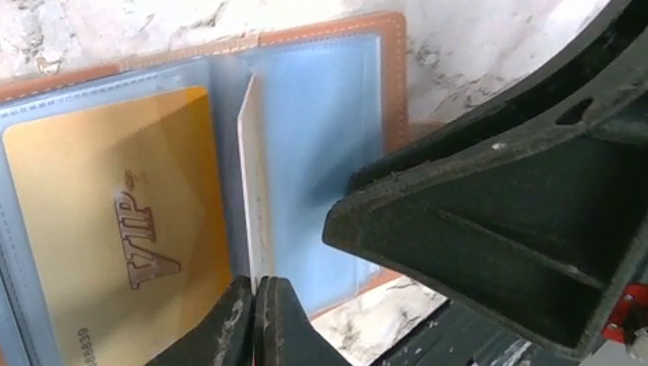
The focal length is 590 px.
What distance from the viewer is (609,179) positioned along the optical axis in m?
0.151

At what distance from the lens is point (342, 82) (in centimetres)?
19.5

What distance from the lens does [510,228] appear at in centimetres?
16.5

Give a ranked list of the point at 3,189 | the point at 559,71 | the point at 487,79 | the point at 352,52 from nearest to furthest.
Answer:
the point at 3,189 → the point at 559,71 → the point at 352,52 → the point at 487,79

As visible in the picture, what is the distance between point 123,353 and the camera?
0.525 feet

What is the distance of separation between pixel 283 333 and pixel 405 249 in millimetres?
85

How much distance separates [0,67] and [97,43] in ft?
0.079

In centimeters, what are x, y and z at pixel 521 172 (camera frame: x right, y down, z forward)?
(5.1, -0.2, 15.8)

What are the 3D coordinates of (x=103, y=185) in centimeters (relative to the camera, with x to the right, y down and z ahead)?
(-5.6, 0.1, 14.6)

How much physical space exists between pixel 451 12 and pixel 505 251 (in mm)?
102

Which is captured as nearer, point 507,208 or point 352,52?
point 507,208

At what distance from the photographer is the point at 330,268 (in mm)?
211

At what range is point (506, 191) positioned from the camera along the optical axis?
161 millimetres

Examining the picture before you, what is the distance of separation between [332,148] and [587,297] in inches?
3.49

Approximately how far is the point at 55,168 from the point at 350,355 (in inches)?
5.86

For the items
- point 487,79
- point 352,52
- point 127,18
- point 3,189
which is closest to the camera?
point 3,189

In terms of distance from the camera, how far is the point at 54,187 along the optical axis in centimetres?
13.8

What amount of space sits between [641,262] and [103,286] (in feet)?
0.446

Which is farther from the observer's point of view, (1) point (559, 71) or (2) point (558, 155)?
(1) point (559, 71)

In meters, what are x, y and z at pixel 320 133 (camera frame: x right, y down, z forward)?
(-0.002, -0.016, 0.194)

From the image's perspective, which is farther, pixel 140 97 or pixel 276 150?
pixel 276 150

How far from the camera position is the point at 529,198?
0.160 meters

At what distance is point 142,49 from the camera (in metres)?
0.157
